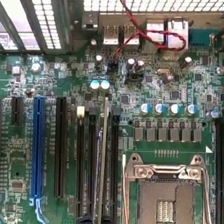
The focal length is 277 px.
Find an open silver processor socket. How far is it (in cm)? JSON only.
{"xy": [166, 209], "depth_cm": 24.6}
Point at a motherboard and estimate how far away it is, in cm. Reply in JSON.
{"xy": [17, 182], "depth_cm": 25.5}
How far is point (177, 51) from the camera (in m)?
0.233
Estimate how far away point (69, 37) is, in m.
0.232
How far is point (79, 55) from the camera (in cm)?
25.9
